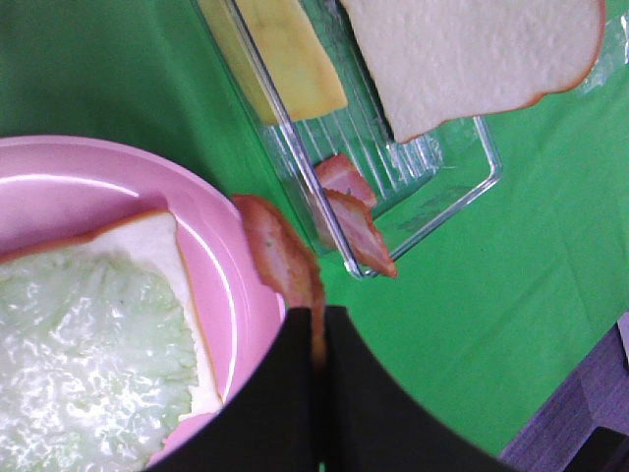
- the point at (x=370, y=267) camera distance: 249 mm
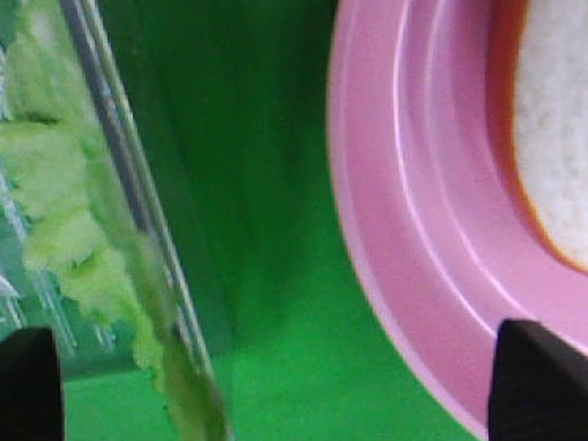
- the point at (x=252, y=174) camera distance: 185 mm
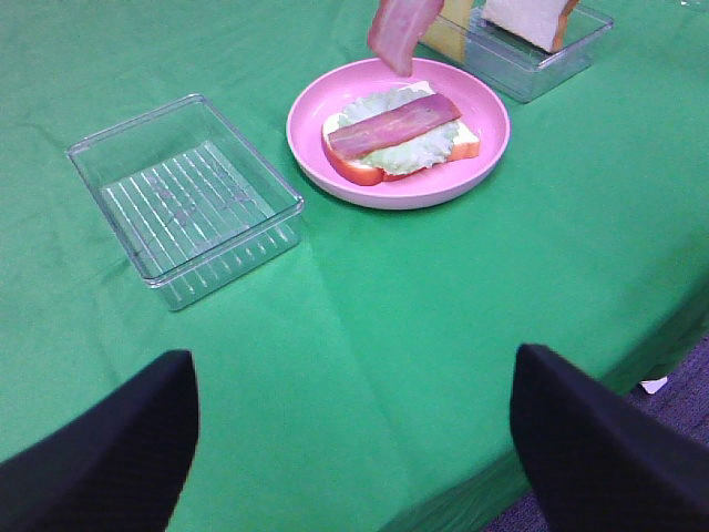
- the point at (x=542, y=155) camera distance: 529 mm
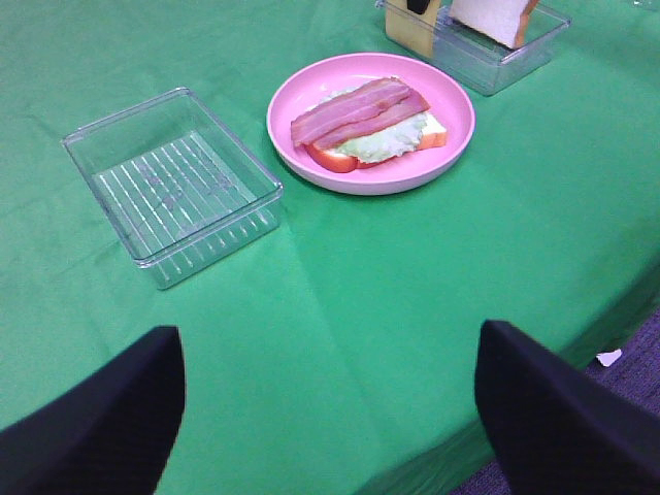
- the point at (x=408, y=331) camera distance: 396 mm
